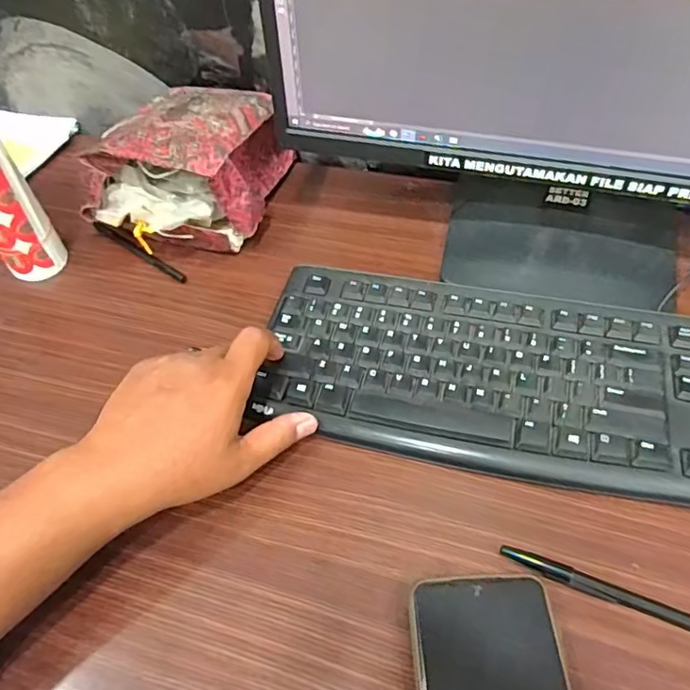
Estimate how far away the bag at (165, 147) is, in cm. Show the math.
Opposite edges: (78, 157), (295, 157)
Real size ≈ 20.8 cm
Apparent size = 295 − 78 = 217 px
Focal length ≈ 560 px
Depth = focal length × real size / apparent size = 560 × 20.8 / 217 = 53.7 cm
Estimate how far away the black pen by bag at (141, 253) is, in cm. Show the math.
Opposite edges: (94, 221), (186, 278)
Real size ≈ 10.2 cm
Apparent size = √((186 − 94)² + (278 − 221)²) = 108 px
Depth = focal length × real size / apparent size = 560 × 10.2 / 108 = 52.9 cm
